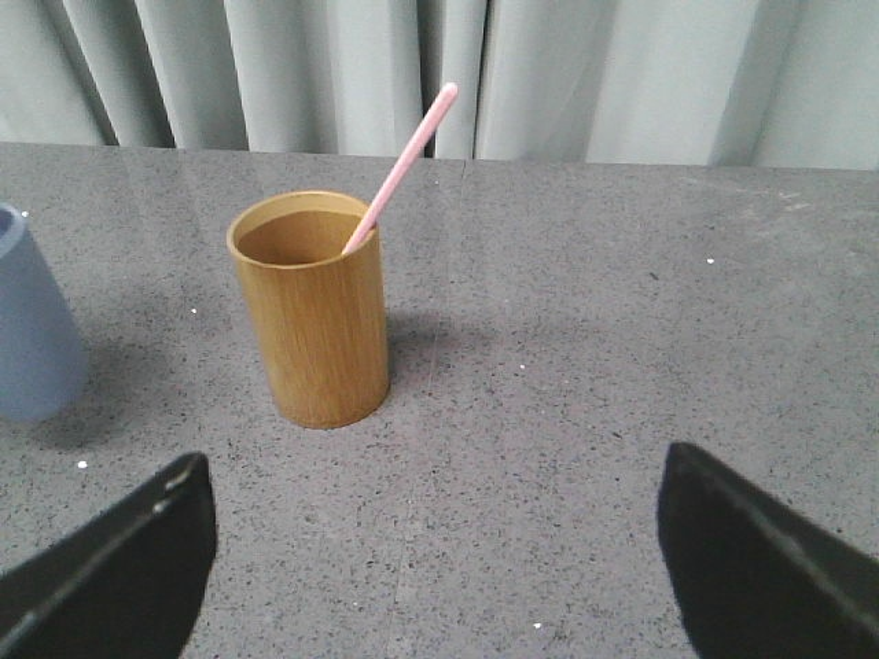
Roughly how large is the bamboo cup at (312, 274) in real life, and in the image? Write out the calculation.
Real span: about 14.6 cm
Edges: (288, 192), (357, 419)
Apparent span = sqrt((357 - 288)^2 + (419 - 192)^2) = 237 px
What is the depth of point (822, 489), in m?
0.389
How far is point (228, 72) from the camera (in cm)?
70.4
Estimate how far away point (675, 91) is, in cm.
64.5
